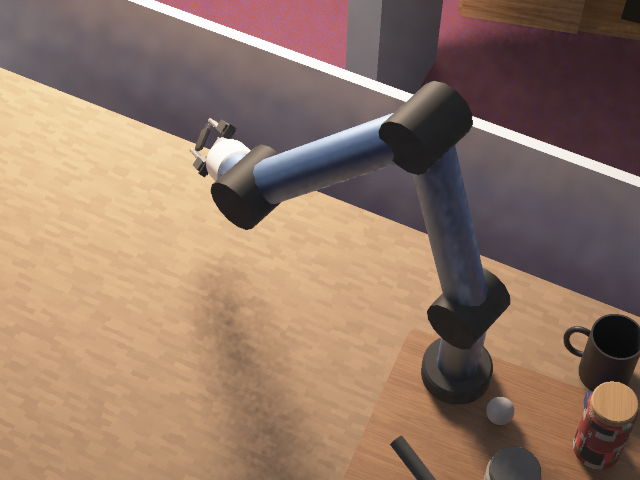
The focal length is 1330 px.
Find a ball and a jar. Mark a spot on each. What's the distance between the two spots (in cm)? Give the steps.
Ball: pixel (500, 410), depth ≈ 200.6 cm
Jar: pixel (606, 425), depth ≈ 188.9 cm
Difference in the image plane ≈ 13.5 cm
Depth difference = 200.6 − 188.9 = 11.7 cm
Distance = √(difference in the image plane² + depth difference²) = √(13.5² + 11.7²) = 17.9 cm
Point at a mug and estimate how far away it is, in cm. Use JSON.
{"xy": [611, 341], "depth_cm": 208.6}
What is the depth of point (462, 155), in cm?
228.3
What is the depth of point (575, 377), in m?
2.088
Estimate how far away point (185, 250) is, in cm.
222.0
